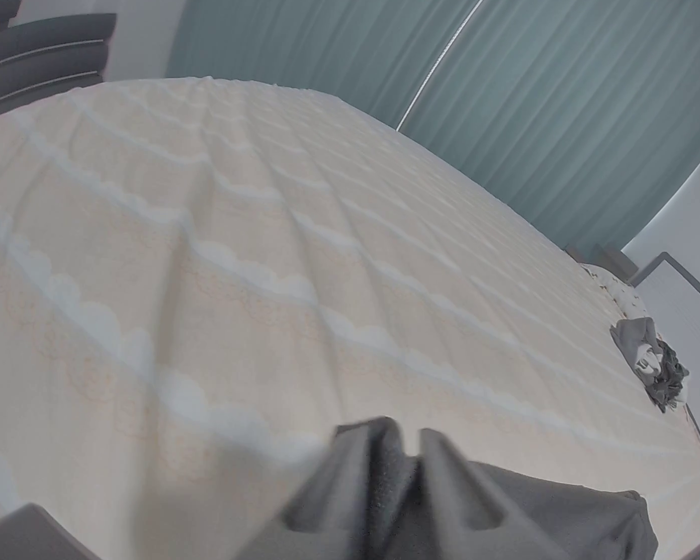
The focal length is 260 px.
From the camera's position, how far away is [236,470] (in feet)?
0.258

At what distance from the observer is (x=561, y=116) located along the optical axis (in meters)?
0.990

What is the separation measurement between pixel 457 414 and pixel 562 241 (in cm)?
186.1

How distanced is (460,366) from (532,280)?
345 mm

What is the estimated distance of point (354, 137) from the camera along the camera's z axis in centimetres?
52.2

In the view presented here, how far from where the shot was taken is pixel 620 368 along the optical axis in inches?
13.41

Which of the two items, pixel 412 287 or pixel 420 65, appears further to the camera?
pixel 420 65

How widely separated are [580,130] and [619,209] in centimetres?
62.1

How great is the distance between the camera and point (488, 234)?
0.459 meters

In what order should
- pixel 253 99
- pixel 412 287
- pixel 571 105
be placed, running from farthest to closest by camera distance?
pixel 571 105 > pixel 253 99 > pixel 412 287

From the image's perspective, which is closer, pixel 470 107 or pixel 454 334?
pixel 454 334

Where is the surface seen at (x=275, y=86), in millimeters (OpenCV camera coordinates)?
(-230, -553, 657)

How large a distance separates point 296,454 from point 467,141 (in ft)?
5.137

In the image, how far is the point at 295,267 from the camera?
0.537 ft

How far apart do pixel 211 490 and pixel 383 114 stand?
1.574m

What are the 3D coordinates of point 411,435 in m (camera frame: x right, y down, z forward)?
(0.029, 0.078, 0.115)

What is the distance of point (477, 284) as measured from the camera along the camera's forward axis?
273 mm

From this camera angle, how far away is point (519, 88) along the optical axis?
999mm

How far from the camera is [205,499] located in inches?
2.63

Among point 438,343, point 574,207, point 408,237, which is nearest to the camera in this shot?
point 438,343

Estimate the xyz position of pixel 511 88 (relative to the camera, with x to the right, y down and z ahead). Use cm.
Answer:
(78.3, -102.0, 101.5)

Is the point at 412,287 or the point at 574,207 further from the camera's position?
the point at 574,207

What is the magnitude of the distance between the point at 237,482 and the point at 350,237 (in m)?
0.182
